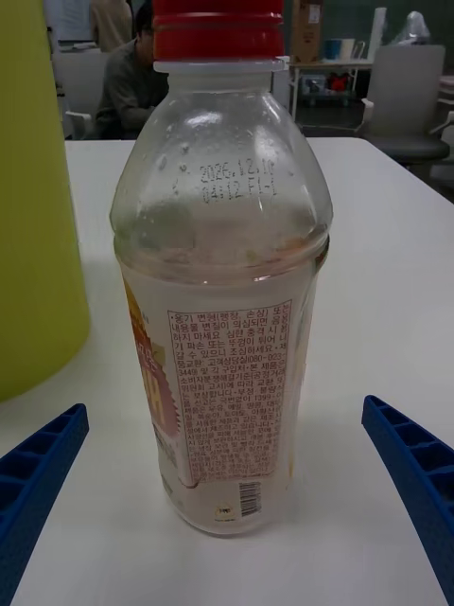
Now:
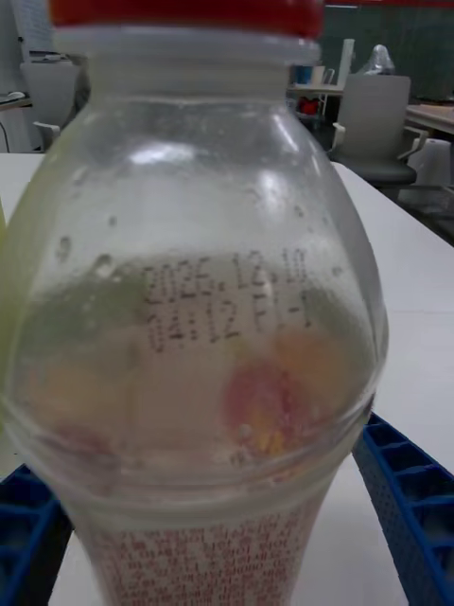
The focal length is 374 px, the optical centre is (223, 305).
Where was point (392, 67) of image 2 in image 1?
[427, 35]
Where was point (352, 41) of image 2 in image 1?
[384, 9]
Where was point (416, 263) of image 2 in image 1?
[426, 227]
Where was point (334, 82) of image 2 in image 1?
[364, 56]
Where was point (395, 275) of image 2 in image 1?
[404, 237]
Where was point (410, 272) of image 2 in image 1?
[419, 234]
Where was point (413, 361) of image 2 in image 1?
[411, 305]
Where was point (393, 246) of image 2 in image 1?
[406, 213]
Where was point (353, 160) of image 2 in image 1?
[382, 137]
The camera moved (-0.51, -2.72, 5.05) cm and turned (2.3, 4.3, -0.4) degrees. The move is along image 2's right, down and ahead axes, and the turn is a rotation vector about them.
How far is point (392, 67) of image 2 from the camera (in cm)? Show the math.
Match in image 1: (427, 35)
Lens distortion: too large to triangulate
Depth ≈ 363.0 cm
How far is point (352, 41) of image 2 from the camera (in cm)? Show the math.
Match in image 1: (384, 9)
Lens distortion: too large to triangulate
Depth ≈ 382.4 cm
